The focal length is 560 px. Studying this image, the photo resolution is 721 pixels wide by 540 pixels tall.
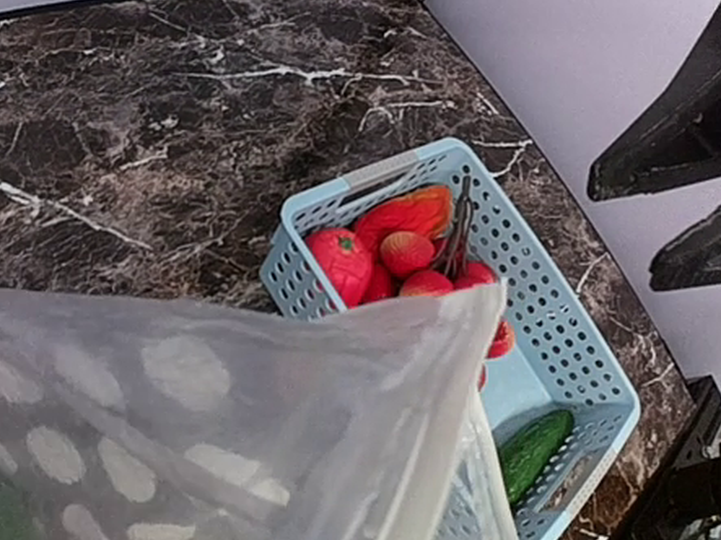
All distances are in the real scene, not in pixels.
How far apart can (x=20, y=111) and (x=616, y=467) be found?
0.650 metres

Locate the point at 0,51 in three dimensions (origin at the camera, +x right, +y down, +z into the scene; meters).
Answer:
(-0.317, -0.194, 0.396)

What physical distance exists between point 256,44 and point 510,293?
0.357m

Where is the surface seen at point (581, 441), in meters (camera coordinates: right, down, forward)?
(0.195, 0.149, 0.448)

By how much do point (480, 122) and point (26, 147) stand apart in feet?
1.674

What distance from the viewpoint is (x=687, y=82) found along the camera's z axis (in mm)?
137

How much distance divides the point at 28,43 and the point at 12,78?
49 millimetres

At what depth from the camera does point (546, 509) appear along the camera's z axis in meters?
0.382

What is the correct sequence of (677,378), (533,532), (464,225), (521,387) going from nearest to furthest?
(533,532), (464,225), (521,387), (677,378)

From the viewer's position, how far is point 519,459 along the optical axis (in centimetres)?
40.8

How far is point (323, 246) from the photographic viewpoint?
38.5 cm

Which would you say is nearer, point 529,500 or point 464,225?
point 529,500

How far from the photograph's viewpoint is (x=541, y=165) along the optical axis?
685 millimetres

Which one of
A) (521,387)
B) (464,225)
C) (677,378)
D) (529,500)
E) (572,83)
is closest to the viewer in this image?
(529,500)

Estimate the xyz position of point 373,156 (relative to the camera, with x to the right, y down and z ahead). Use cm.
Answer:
(1.4, -11.1, 54.3)

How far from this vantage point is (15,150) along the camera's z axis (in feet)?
1.206

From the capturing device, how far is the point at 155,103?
1.477 feet

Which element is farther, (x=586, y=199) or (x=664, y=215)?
(x=586, y=199)

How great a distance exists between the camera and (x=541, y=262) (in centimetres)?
46.5

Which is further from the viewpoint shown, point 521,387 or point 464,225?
point 521,387

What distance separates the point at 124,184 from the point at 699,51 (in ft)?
1.280

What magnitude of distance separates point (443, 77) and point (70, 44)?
17.47 inches

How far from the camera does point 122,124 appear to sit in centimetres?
42.5
